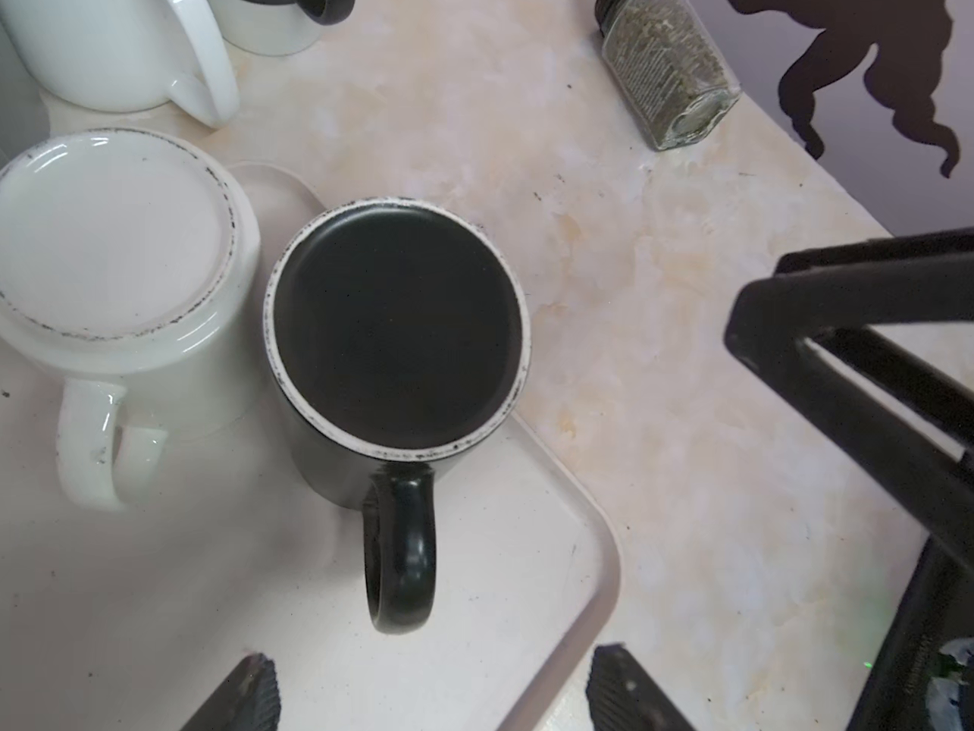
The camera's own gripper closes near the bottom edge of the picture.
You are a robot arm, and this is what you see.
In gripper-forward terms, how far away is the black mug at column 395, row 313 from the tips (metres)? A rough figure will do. Roughly 0.08 m
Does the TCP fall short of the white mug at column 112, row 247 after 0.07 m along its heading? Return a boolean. True
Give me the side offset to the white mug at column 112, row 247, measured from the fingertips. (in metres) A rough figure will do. 0.09 m to the left
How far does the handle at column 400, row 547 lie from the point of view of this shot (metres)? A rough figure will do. Roughly 0.15 m
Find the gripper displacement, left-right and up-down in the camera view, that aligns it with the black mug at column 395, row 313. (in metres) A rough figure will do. 0.01 m to the left, then 0.04 m up
